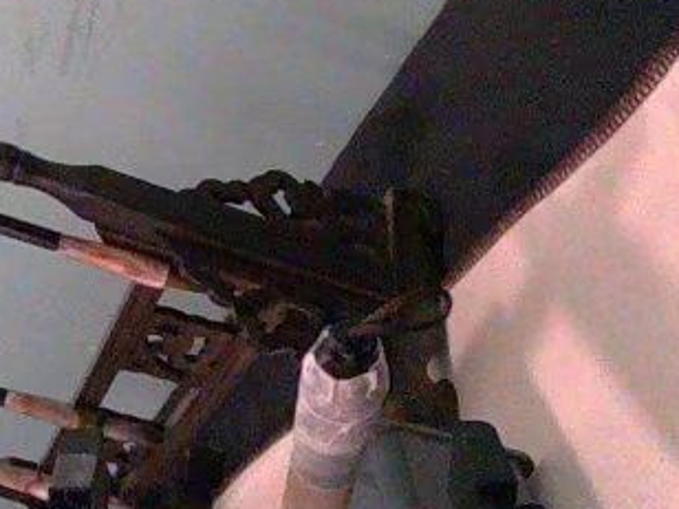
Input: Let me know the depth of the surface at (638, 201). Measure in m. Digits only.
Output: 0.236
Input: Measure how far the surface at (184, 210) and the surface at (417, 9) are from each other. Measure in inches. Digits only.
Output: 7.4
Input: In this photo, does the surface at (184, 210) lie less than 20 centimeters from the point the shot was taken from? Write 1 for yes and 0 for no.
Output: 0
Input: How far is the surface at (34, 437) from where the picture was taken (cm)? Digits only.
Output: 80.9
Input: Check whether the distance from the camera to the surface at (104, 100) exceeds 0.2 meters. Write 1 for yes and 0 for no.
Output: 1
